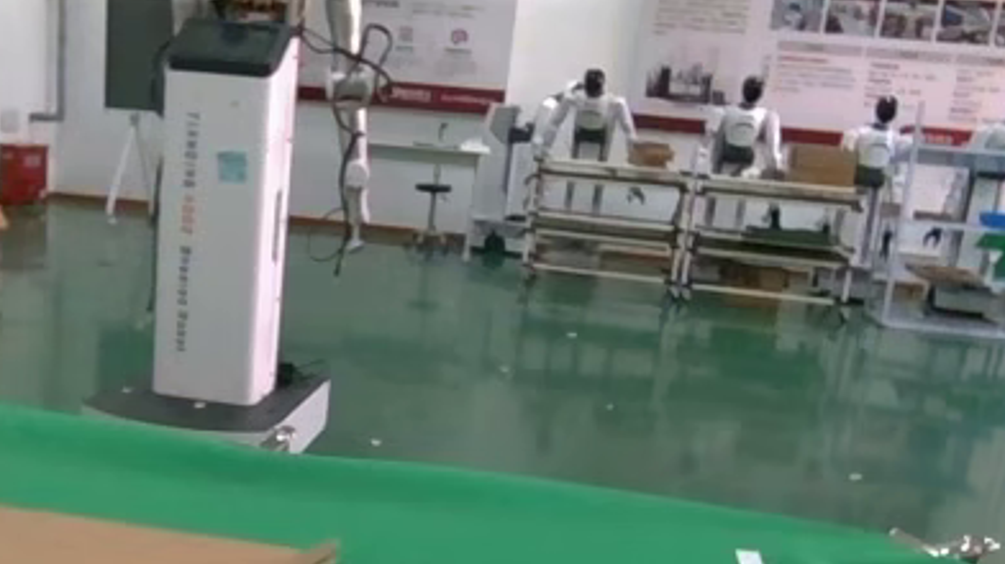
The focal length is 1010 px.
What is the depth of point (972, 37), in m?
5.751
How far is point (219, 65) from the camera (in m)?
2.384
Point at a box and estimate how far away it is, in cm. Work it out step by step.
Position in the image: (819, 165)
Endpoints: (789, 161), (855, 169)
Size in the image = √((855 − 789)² + (169 − 161)²) = 66 px
Actual size ≈ 34.9 cm
Distance from the camera = focal length × actual size / size in the image = 1010 × 34.9 / 66 = 534.1 cm
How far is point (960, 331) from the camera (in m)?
5.393
